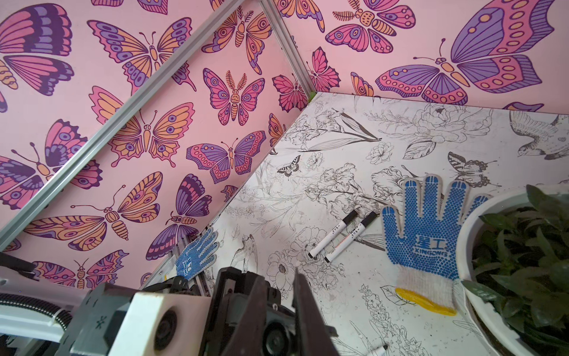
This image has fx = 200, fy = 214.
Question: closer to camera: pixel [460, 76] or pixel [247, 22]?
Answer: Pixel [460, 76] is nearer.

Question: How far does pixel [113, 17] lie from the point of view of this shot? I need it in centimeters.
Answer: Depth: 47.1cm.

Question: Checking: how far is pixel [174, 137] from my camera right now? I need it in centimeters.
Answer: I'd say 62.4cm.

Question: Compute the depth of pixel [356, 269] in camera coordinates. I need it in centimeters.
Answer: It's about 38.5cm away.

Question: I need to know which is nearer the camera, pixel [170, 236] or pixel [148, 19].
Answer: Pixel [148, 19] is nearer.

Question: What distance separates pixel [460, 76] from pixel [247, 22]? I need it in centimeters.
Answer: roughly 58.2cm

